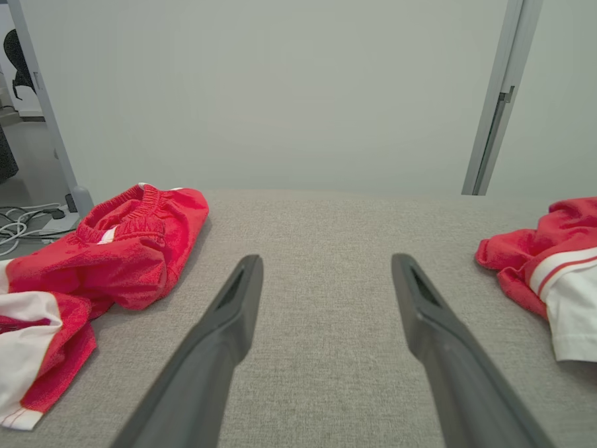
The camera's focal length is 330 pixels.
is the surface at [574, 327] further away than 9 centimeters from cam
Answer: Yes
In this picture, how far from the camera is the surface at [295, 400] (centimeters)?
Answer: 20.7 centimeters
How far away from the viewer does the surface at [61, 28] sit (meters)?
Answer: 0.681 meters
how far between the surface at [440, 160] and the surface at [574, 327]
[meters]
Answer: 0.593 meters
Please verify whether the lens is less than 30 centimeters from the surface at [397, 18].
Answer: No
